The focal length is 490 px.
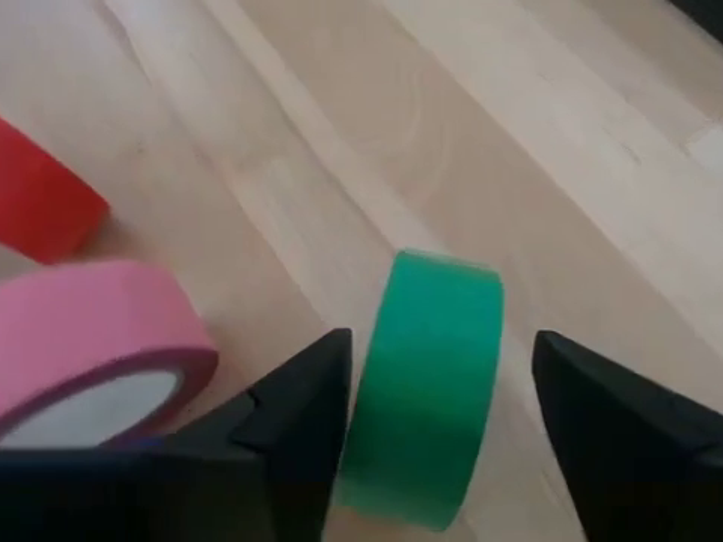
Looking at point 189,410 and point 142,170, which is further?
point 142,170

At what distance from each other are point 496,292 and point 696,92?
0.147 m

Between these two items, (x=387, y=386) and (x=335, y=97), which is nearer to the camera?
(x=387, y=386)

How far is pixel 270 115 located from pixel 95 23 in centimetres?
8.6

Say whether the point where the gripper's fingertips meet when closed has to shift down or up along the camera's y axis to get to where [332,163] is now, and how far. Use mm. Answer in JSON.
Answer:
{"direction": "up", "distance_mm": 57}

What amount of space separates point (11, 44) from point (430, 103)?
0.165m

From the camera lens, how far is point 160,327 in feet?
0.368

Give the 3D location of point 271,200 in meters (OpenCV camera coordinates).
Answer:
(-0.030, -0.024, 0.171)

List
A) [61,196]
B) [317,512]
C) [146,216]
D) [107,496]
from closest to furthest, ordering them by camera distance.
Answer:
1. [107,496]
2. [317,512]
3. [61,196]
4. [146,216]

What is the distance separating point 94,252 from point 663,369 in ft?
0.612

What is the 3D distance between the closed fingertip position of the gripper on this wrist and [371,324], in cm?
4.9

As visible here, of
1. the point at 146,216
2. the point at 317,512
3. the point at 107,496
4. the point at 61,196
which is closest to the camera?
the point at 107,496

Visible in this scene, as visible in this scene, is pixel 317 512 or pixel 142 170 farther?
pixel 142 170

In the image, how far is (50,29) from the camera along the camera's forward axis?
0.204 meters

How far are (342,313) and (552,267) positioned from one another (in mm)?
70

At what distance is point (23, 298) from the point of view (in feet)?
0.327

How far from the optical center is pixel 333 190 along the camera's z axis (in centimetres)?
17.1

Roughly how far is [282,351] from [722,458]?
120 mm

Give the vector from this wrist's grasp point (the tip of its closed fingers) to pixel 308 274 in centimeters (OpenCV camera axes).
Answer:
(-3.7, -1.8, 5.3)

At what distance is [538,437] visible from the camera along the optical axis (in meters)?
0.139

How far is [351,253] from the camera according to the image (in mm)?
163

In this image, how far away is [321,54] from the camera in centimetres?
19.2

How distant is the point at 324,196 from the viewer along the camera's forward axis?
0.171m

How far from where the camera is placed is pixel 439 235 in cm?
16.3

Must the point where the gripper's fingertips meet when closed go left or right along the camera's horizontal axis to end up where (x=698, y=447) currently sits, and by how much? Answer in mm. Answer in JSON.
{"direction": "right", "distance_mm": 20}

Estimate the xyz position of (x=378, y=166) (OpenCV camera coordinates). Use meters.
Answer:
(0.006, -0.037, 0.174)

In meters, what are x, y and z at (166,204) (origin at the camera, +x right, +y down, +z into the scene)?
(-0.066, -0.023, 0.173)
